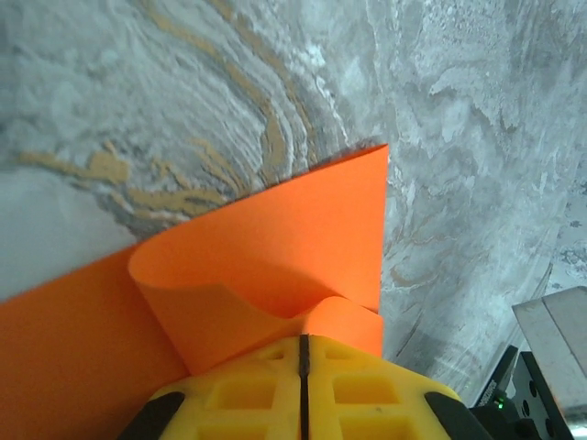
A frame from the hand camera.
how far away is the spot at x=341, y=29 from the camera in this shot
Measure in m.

Maybe 0.076 metres.

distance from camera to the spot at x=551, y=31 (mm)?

It's about 201 millimetres away.

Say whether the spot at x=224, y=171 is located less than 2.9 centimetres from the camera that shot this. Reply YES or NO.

NO.

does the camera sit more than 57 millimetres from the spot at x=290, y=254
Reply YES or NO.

YES.

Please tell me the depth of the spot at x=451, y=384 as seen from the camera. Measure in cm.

25.6 centimetres from the camera.

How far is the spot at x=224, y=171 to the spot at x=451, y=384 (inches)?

My estimate is 10.3 inches.

